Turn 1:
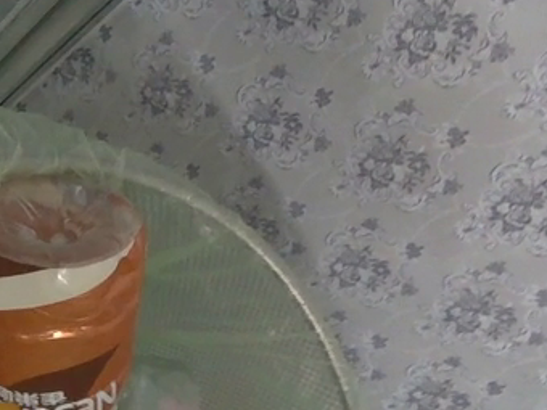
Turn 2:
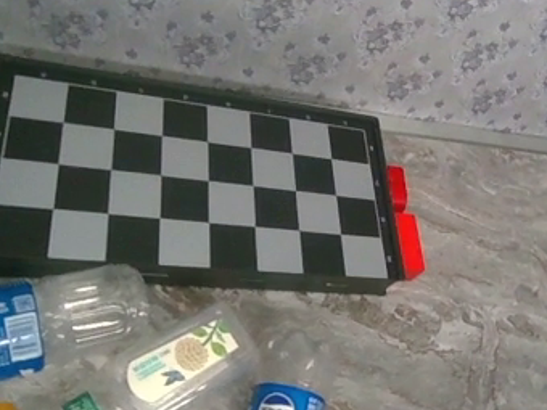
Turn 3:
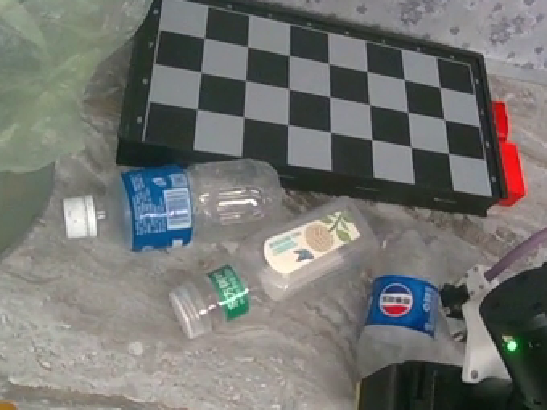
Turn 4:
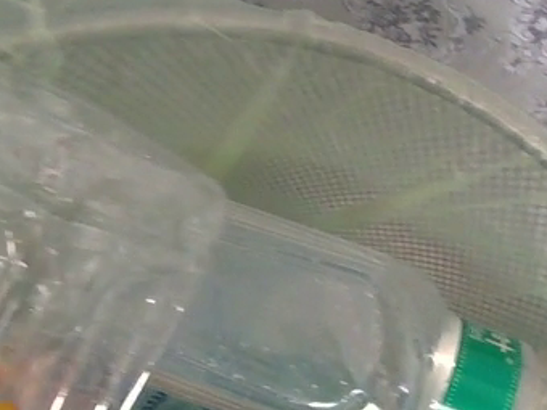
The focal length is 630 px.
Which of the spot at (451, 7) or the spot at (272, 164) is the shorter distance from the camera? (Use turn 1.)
It's the spot at (451, 7).
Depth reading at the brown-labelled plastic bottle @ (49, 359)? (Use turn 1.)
I'd estimate 20.8 centimetres.
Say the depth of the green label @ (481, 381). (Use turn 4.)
The green label @ (481, 381) sits about 16.3 centimetres away.
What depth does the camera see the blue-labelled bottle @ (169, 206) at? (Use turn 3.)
Roughly 47.1 centimetres from the viewpoint.
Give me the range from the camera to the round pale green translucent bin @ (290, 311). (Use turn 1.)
It's 30.9 centimetres away.
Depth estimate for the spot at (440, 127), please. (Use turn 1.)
About 36.4 centimetres from the camera.
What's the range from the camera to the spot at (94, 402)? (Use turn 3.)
45.6 centimetres.
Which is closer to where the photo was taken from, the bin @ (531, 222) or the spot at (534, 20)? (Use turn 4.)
The nearer one is the bin @ (531, 222).
